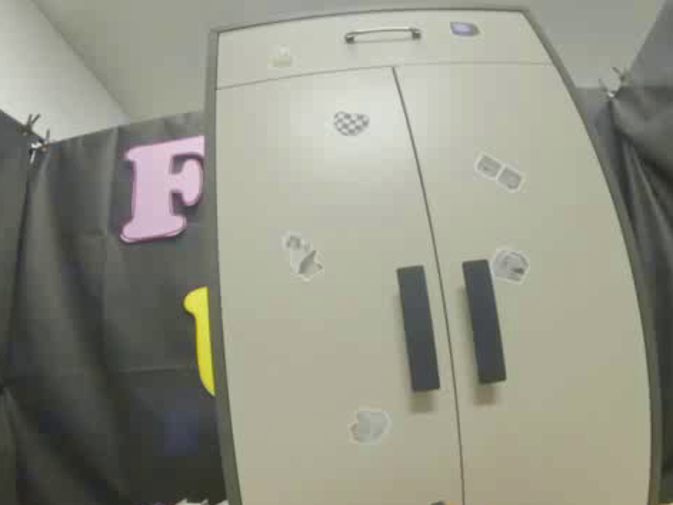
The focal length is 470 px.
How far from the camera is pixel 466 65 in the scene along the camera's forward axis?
621mm

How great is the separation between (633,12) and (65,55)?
3.194 m

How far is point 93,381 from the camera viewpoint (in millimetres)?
957

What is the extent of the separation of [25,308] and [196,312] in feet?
1.649

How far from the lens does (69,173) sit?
1.179m

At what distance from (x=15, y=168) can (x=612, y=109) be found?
6.296 ft

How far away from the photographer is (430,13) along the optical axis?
2.195 feet

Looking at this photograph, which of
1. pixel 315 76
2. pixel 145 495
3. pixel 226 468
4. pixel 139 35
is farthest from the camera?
pixel 139 35

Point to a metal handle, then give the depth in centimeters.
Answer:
[382, 35], 65.6 centimeters

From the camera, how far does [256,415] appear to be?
487mm

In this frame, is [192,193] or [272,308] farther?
[192,193]

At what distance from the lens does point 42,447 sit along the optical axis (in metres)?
0.886

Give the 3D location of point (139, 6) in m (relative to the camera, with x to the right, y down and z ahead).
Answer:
(-1.007, -1.515, 1.942)

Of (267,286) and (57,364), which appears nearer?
(267,286)

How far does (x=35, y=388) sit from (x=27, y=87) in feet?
5.326

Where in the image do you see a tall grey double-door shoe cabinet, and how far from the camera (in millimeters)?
(427, 342), 467 millimeters

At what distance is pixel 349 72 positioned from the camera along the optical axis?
632mm

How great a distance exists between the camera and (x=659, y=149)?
1.131m

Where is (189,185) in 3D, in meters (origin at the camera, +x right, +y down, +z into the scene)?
(-0.383, -0.206, 1.147)
